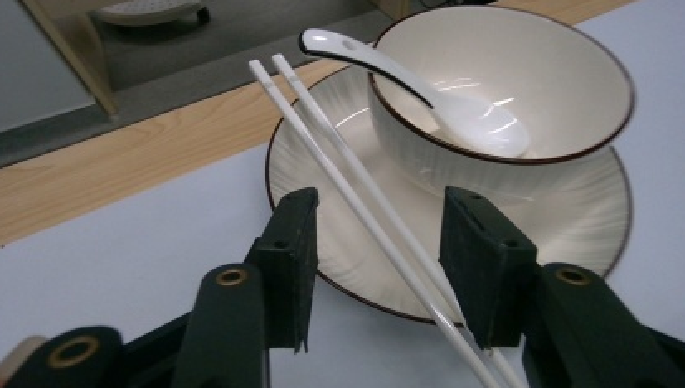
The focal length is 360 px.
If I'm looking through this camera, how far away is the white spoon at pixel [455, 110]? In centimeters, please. 18.7
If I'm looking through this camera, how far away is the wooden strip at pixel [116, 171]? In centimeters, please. 25.9
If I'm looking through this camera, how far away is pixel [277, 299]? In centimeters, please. 7.6
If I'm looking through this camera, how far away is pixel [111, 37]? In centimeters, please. 149.3
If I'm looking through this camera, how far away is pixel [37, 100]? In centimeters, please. 109.2
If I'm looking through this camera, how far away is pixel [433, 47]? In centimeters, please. 19.1
